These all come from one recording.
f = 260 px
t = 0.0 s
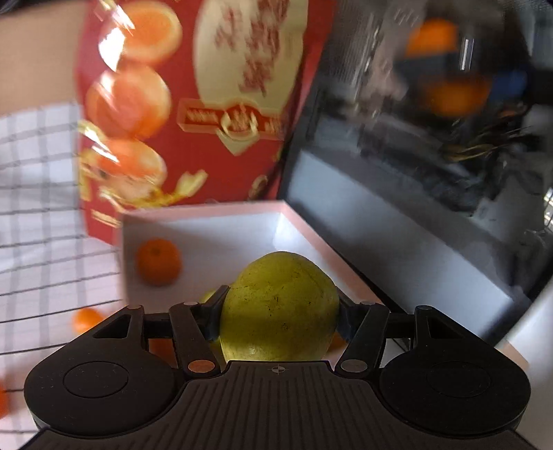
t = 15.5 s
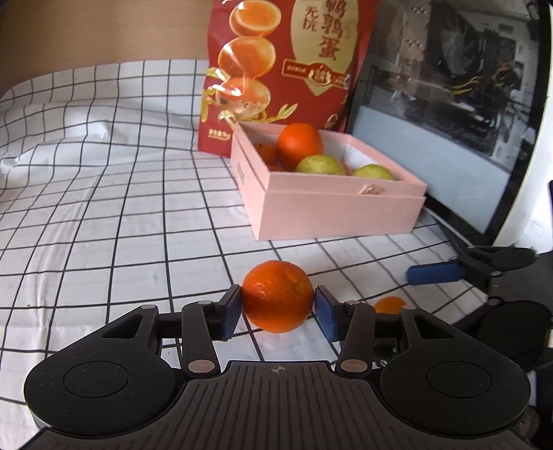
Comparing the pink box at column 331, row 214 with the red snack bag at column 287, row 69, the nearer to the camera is the pink box.
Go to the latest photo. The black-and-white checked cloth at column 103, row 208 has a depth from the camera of 23.9 cm.
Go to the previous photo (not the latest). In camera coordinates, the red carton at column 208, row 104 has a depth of 22.0 cm.
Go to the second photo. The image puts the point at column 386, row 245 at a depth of 26.6 cm.
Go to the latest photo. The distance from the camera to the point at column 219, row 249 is 22.0 cm.
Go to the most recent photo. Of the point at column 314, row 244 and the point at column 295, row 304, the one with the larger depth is the point at column 314, row 244.
